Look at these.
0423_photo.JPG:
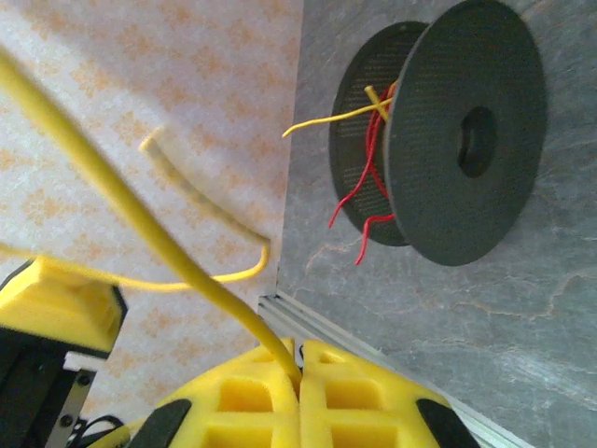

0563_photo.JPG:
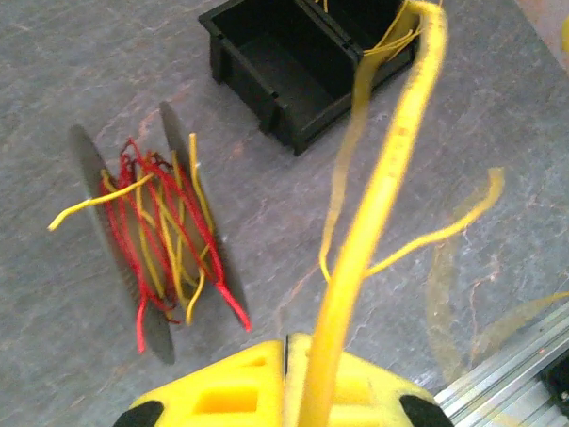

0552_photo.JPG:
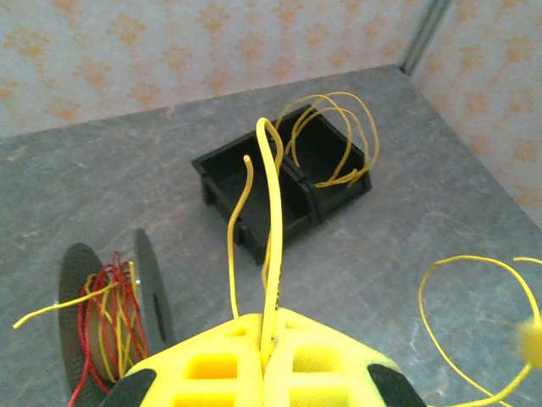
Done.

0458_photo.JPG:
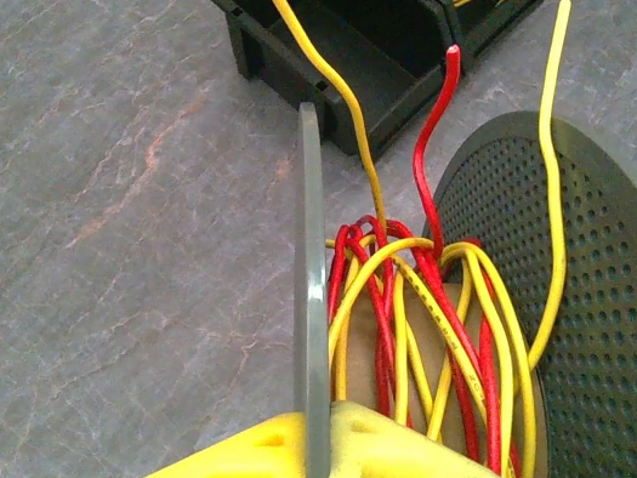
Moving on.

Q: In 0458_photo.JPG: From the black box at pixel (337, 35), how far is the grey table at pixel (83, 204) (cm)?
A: Straight-line distance, the black box at pixel (337, 35) to the grey table at pixel (83, 204): 27.1 centimeters.
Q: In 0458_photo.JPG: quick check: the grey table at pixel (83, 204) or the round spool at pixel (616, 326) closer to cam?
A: Comparing the grey table at pixel (83, 204) and the round spool at pixel (616, 326), the smaller distance from the camera belongs to the round spool.
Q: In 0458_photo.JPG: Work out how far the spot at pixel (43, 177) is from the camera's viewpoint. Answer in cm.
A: The spot at pixel (43, 177) sits 40.1 centimeters from the camera.
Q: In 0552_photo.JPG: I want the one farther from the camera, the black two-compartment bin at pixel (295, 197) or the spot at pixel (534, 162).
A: Of the two, the black two-compartment bin at pixel (295, 197) and the spot at pixel (534, 162), the farther is the spot at pixel (534, 162).
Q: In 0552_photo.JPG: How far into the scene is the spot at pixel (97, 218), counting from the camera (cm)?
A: From the lens, the spot at pixel (97, 218) is about 52.5 centimeters away.
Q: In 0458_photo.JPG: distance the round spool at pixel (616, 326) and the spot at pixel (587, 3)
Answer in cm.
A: In the real scene, the round spool at pixel (616, 326) and the spot at pixel (587, 3) are separated by 49.3 centimeters, point to point.
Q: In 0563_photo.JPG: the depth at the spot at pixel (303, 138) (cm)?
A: The spot at pixel (303, 138) lies at roughly 43.0 centimeters from the camera.
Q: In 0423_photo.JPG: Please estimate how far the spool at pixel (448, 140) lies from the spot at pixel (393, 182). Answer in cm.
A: Going straight from the spool at pixel (448, 140) to the spot at pixel (393, 182) covers 5.9 centimeters.
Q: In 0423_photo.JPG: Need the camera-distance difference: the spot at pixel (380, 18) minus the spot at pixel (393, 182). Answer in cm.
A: Measured from the camera, the spot at pixel (380, 18) sits behind the spot at pixel (393, 182) by 27.5 centimeters.
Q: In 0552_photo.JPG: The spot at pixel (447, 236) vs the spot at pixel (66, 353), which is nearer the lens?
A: Of the spot at pixel (447, 236) and the spot at pixel (66, 353), the lower depth value goes to the spot at pixel (66, 353).
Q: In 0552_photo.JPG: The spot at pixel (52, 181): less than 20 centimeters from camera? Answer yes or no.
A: No
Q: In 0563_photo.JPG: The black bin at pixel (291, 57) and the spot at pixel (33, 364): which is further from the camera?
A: Between the black bin at pixel (291, 57) and the spot at pixel (33, 364), the object deeper in the scene is the black bin at pixel (291, 57).
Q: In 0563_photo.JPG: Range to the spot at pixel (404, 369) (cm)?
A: Seen from the camera, the spot at pixel (404, 369) lies at a depth of 41.3 centimeters.
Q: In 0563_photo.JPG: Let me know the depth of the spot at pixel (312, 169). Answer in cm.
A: The spot at pixel (312, 169) sits 46.4 centimeters from the camera.
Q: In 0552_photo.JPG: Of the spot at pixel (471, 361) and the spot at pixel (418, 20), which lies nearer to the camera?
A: Comparing how far the spot at pixel (471, 361) and the spot at pixel (418, 20) are from the camera, the nearer is the spot at pixel (471, 361).
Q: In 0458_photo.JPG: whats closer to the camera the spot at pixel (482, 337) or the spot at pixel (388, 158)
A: Comparing the spot at pixel (482, 337) with the spot at pixel (388, 158), the nearer to the camera is the spot at pixel (482, 337).
